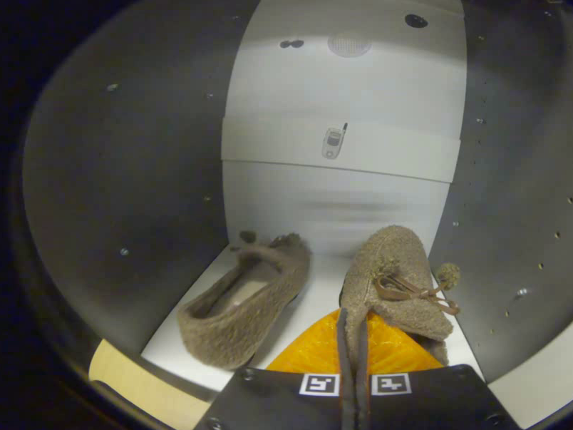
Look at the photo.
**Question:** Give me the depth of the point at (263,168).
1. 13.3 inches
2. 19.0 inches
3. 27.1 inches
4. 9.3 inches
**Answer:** 1

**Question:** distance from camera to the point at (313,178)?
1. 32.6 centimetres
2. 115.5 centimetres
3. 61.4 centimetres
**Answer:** 1

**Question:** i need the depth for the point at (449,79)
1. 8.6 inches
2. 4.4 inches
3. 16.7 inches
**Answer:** 1

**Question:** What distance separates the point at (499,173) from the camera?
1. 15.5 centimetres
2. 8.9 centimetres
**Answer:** 1

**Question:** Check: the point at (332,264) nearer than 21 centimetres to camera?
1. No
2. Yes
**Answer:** 1

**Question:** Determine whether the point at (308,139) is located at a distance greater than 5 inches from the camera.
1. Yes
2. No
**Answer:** 1

